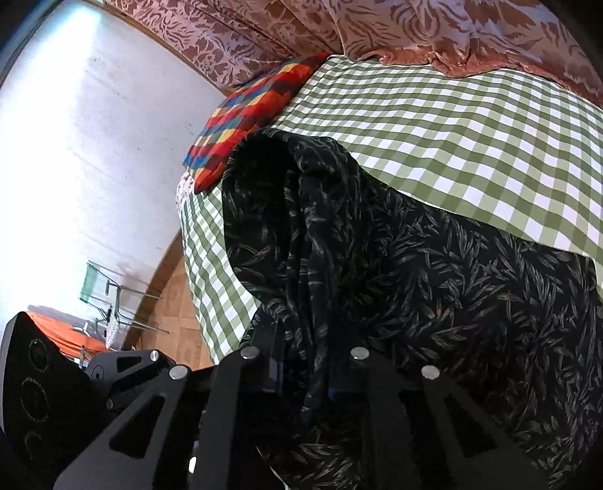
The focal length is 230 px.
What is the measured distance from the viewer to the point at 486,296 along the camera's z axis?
97mm

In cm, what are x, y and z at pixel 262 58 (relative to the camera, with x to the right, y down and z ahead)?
(-11.2, -58.8, 51.0)

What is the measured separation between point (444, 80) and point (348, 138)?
6.71 inches

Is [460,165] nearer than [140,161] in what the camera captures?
Yes

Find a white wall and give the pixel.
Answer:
[94,169]

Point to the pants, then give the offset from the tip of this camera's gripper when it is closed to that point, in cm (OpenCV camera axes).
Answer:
(452, 283), offset (8.7, -1.9, -1.7)

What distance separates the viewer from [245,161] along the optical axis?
0.12 meters

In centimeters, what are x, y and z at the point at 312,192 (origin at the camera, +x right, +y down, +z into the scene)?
(0.6, -2.7, 10.0)

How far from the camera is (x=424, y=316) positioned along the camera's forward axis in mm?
121

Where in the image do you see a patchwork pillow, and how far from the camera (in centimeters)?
(256,112), 40.9 centimeters

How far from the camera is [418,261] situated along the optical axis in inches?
5.10

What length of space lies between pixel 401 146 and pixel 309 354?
0.710 ft

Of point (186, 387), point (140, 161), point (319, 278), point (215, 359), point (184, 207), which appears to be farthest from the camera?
point (140, 161)

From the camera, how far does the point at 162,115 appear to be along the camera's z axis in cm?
122.6

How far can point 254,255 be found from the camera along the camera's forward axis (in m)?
0.12

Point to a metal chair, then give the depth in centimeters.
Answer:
[109, 294], 137.7 centimeters

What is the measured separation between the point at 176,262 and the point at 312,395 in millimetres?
2085

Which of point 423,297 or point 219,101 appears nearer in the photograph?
point 423,297

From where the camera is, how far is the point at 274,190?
0.12m

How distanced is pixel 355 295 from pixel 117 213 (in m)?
1.90

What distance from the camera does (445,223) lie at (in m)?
0.13
